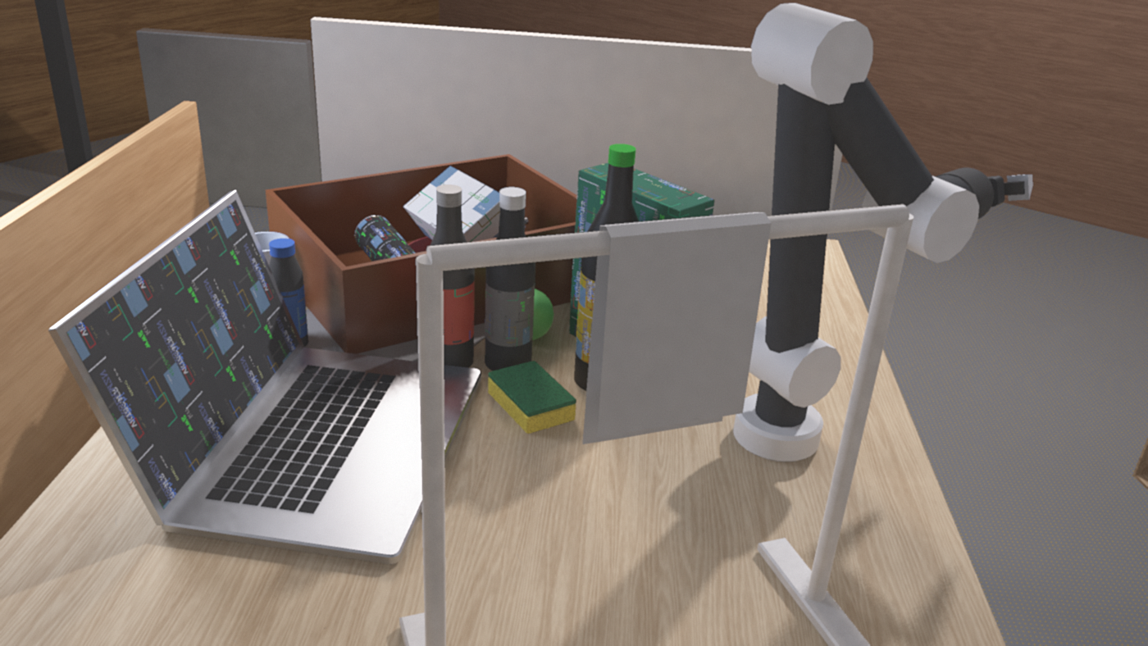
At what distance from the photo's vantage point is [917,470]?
3.605ft

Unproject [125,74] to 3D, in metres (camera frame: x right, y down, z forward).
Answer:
(-1.838, -1.019, 4.025)

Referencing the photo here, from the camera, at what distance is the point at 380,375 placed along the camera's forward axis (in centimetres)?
118.7

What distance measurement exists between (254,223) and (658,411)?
291.9cm

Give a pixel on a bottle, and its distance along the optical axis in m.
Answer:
(509, 293), 1.178 m

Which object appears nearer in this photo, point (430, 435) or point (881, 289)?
point (430, 435)

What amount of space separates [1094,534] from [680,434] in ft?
4.756

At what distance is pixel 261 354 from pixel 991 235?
316.1 cm

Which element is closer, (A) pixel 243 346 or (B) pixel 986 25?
(A) pixel 243 346

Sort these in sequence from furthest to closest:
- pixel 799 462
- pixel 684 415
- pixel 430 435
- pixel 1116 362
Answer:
pixel 1116 362 > pixel 799 462 > pixel 684 415 > pixel 430 435

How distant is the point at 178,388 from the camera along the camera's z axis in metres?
0.988

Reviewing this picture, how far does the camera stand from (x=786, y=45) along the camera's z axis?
0.882 meters

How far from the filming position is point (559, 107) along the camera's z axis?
1.748m

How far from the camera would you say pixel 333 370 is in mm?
1189

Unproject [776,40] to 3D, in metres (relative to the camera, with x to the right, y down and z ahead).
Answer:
(0.184, -0.257, 0.893)

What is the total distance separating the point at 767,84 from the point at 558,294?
1.973 feet

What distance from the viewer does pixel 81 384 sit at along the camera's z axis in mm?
870

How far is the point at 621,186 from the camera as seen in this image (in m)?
1.098
